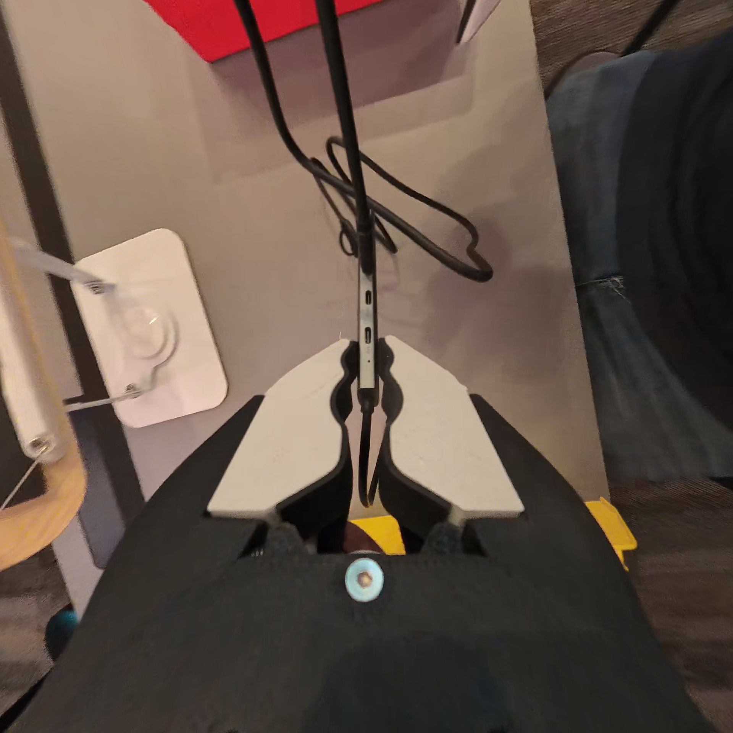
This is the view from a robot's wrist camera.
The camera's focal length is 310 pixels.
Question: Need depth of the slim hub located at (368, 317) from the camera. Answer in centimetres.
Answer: About 13.3cm from the camera.

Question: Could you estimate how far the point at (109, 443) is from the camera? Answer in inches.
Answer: Estimated at 16.7in.

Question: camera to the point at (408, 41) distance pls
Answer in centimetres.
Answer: Roughly 30.8cm.

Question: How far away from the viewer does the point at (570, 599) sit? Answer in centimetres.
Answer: It's roughly 5.0cm from the lens.

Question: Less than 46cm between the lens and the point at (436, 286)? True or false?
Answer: true

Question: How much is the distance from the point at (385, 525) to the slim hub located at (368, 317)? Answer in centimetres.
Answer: Looks like 29.5cm.

